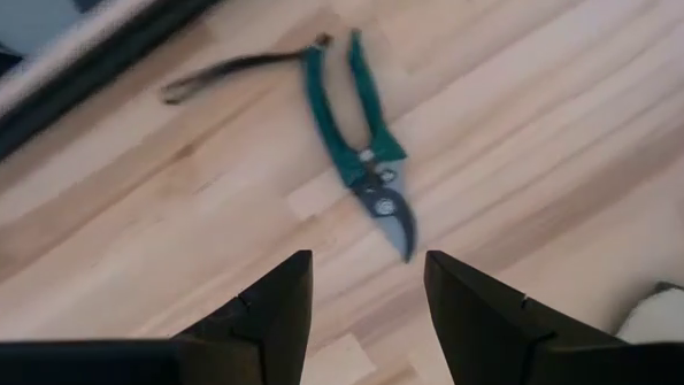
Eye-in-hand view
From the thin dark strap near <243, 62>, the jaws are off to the right as seen in the photo.
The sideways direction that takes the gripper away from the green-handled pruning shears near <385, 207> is left.
